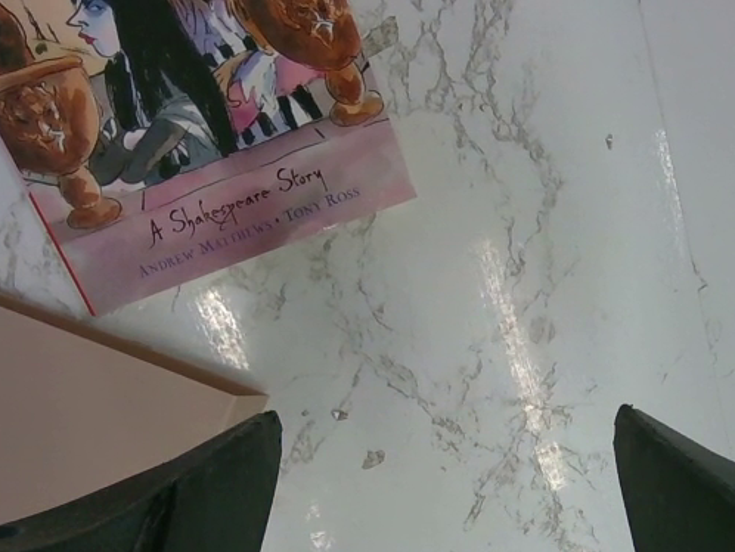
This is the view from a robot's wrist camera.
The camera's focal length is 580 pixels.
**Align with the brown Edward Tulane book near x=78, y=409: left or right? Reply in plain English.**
Relative to my fingers, the brown Edward Tulane book near x=78, y=409 is on my left.

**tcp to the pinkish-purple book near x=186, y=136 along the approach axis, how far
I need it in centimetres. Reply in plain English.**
The along-axis distance from the fingertips to the pinkish-purple book near x=186, y=136 works out to 10.7 centimetres.

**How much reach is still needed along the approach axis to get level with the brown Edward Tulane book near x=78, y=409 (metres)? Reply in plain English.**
To be level with the brown Edward Tulane book near x=78, y=409, the gripper must still advance 0.036 metres.

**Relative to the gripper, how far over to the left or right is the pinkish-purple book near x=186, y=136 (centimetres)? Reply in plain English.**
The lateral offset of the pinkish-purple book near x=186, y=136 from the gripper fingertips is 9.2 centimetres to the left.

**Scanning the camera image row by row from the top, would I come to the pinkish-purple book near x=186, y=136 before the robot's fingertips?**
Yes.

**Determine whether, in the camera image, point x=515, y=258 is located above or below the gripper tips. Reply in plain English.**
In the camera image, point x=515, y=258 is above the gripper tips.

